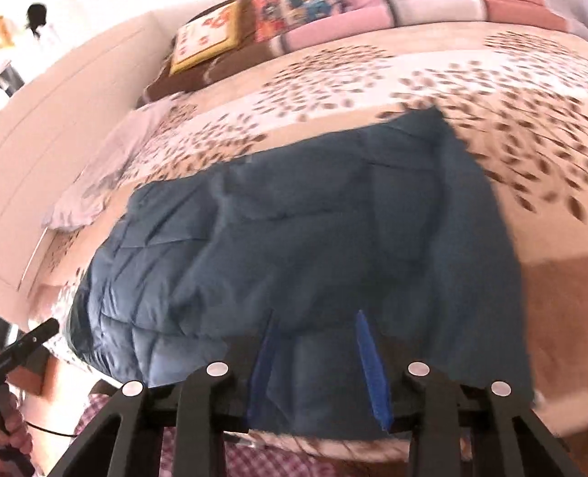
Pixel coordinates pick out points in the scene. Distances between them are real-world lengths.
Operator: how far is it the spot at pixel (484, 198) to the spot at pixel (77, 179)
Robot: ~119.7cm
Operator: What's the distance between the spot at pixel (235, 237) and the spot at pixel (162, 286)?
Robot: ~8.9cm
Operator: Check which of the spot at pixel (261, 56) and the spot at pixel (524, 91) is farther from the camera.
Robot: The spot at pixel (261, 56)
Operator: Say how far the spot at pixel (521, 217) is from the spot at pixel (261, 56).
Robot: ~98.9cm
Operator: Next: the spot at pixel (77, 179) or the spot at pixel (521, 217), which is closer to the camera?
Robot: The spot at pixel (521, 217)
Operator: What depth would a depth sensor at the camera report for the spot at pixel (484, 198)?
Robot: ~22.6cm
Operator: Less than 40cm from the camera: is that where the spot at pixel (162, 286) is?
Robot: Yes
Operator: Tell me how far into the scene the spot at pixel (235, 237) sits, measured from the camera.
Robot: ~26.2cm
